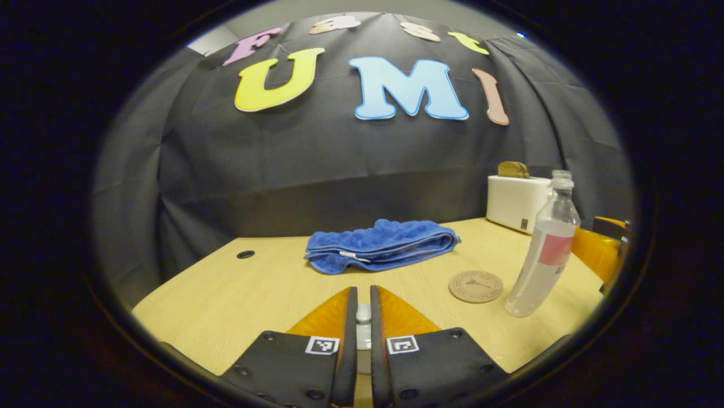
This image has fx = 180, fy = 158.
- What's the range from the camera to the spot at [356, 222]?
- 56.1 centimeters.
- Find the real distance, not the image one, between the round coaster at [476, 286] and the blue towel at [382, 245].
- 22.5 centimeters.
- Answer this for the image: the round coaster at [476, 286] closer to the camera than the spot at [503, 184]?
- Yes.
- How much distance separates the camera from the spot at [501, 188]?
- 42.1 centimeters.
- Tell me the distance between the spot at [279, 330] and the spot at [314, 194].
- 43.0 centimeters.
